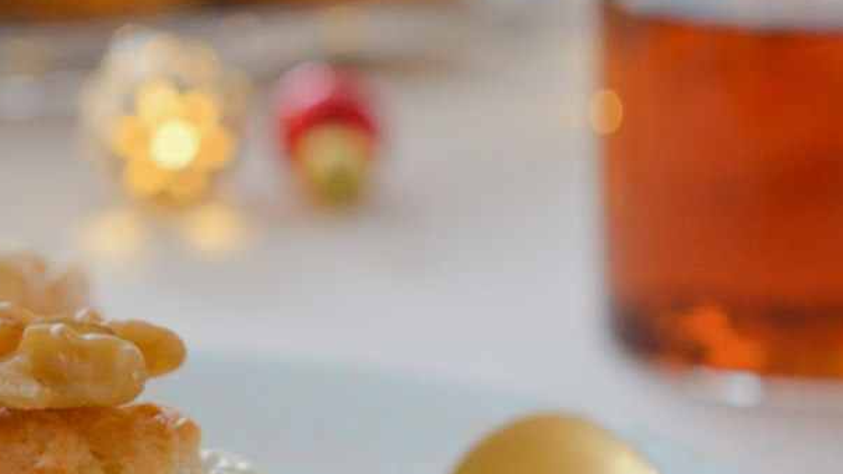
Query: How far is point [635, 389] from where the picture was taken in inches?
Result: 19.4 inches
Query: Give me the range from the camera to the red christmas ornament at [327, 130]. Report lengths in inches.
Result: 23.2 inches
Query: Tell me how far into the scene the walnut half at [39, 361] sits, measured from the camera. Report lengths in inches.
Result: 13.4 inches
Query: What's the as-the-crow-flies distance from the walnut half at [39, 361] to point [757, 51] in inches?
Result: 6.7 inches
Query: How much distance separates the camera from point [169, 98] in inches?
Result: 23.0 inches
Query: Let me check the distance from point [403, 52] to the red christmas ornament at [327, 130]. Report lengths in inches.
Result: 4.2 inches
Query: Measure how far point [635, 389] and point [169, 98] are from each other. Report lengths in inches.
Result: 4.8 inches
